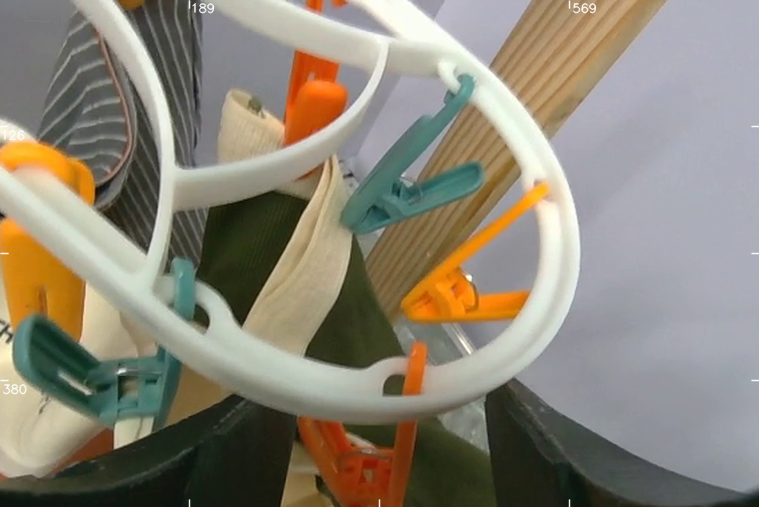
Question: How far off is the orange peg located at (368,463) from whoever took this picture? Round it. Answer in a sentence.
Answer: The orange peg located at (368,463) sits about 14 centimetres away.

